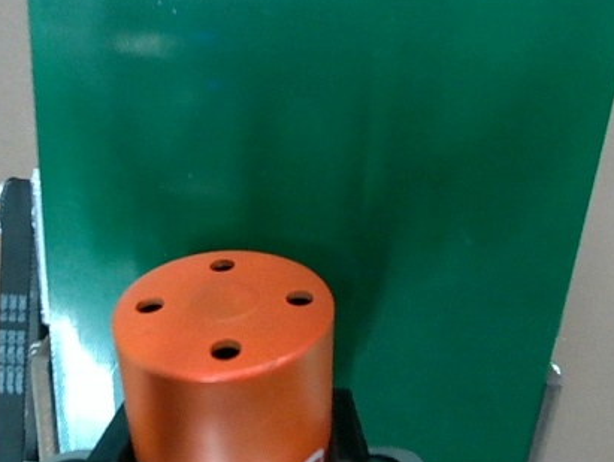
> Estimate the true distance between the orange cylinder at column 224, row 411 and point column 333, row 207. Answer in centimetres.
6.7 cm
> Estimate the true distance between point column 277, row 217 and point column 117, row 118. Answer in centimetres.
4.9 cm
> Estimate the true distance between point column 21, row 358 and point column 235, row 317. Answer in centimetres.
10.1 cm
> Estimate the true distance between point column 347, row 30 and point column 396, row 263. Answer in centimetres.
6.4 cm
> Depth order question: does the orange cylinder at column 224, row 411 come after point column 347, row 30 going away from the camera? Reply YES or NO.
NO
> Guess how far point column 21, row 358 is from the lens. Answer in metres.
0.181 m
